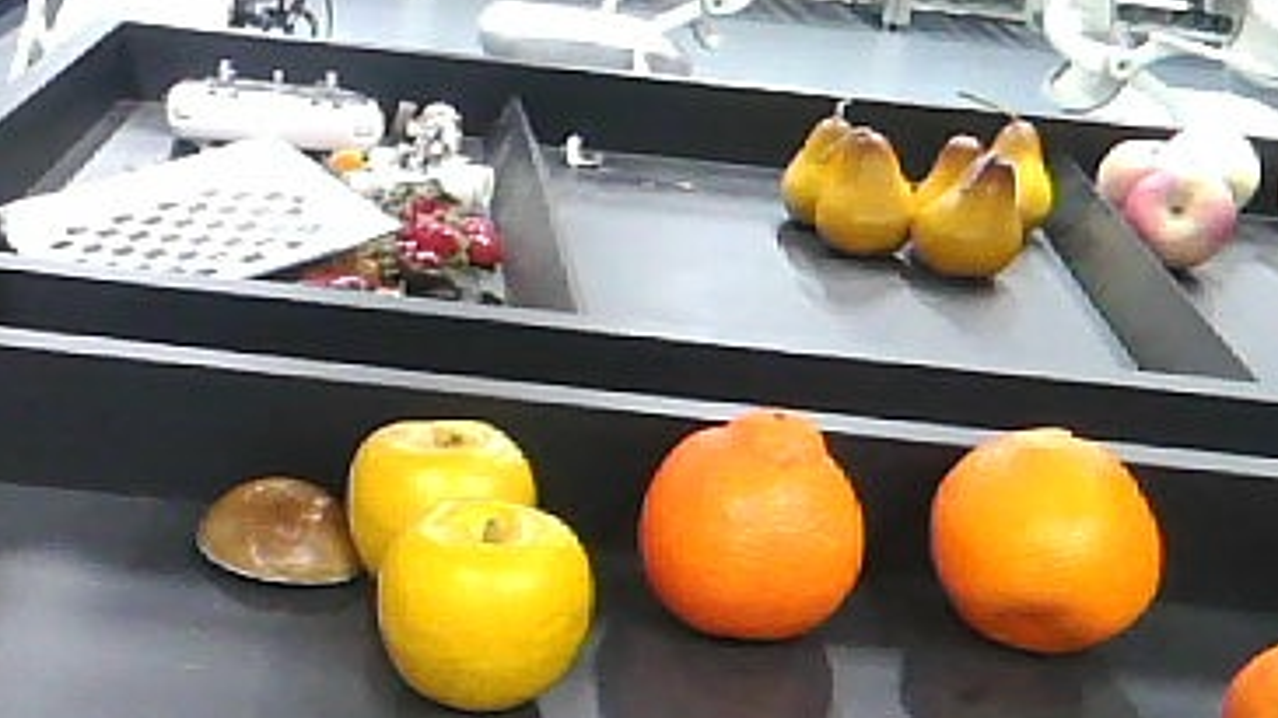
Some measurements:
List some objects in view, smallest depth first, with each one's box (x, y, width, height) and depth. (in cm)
- orange fruit: [375, 497, 220, 214], 63.3 cm
- orange fruit: [637, 410, 228, 231], 70.8 cm
- orange fruit: [931, 427, 231, 228], 71.4 cm
- yellow apple: [347, 420, 189, 151], 71.8 cm
- yellow pear: [910, 151, 116, 129], 126.0 cm
- yellow pear: [812, 126, 102, 130], 130.2 cm
- yellow pear: [917, 133, 67, 77], 131.9 cm
- red apple: [1124, 161, 115, 109], 132.4 cm
- yellow pear: [781, 102, 70, 122], 136.6 cm
- yellow pear: [991, 116, 63, 115], 140.1 cm
- red apple: [1096, 137, 70, 70], 142.9 cm

